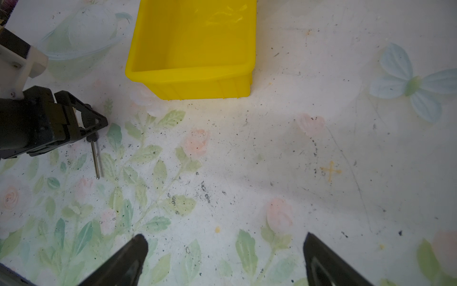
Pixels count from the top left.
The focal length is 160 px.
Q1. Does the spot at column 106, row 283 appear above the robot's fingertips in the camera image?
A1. no

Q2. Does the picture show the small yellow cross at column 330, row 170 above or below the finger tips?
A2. above

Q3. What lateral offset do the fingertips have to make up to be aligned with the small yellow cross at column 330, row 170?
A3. 14.3 cm to the right

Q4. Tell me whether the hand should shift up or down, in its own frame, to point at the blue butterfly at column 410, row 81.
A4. up

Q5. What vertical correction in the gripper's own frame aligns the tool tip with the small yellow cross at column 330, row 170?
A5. 3.1 cm down

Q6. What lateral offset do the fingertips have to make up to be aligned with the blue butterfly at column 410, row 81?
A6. 25.2 cm to the right

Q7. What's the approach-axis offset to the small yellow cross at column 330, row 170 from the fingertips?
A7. about 11.5 cm

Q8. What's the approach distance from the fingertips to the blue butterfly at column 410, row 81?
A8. about 16.5 cm

